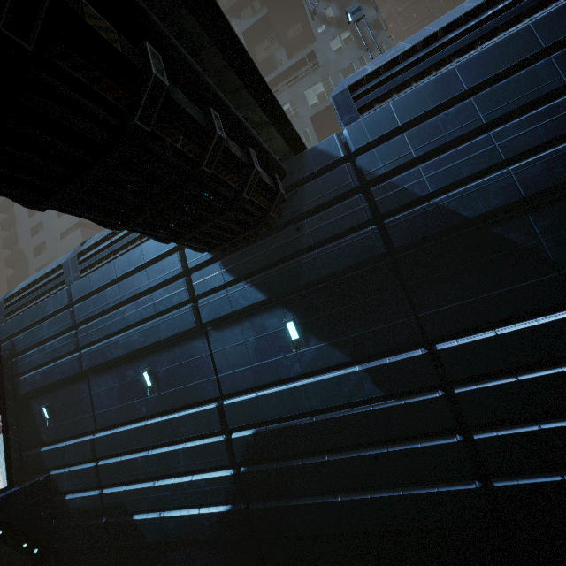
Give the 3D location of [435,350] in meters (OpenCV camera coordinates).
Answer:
(3.43, 1.52, 6.37)

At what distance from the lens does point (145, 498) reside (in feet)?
30.5

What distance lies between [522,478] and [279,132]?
928 cm

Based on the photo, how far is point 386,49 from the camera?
70.6 feet

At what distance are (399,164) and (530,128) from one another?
8.43ft

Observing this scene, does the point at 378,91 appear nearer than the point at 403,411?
No

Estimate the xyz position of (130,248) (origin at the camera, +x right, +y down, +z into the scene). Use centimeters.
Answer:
(-591, -132, 1097)

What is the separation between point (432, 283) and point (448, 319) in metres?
0.89

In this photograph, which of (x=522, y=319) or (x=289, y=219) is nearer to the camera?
(x=522, y=319)

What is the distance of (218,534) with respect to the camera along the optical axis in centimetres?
813

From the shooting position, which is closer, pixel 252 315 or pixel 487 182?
pixel 487 182

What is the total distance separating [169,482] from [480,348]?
970 cm

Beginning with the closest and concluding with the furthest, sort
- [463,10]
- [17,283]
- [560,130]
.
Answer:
[560,130]
[463,10]
[17,283]

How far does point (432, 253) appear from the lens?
22.0 ft

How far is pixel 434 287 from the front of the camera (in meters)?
6.62

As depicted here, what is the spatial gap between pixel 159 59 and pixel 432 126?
19.6ft

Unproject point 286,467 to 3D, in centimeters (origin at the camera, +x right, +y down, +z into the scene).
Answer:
(8, 488, 749)

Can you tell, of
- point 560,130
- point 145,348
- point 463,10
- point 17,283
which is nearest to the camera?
point 560,130

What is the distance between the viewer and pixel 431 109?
6746mm

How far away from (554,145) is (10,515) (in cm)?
1928

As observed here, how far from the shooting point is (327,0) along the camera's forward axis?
23781 mm

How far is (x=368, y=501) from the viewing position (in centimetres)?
664

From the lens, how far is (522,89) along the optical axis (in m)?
6.05
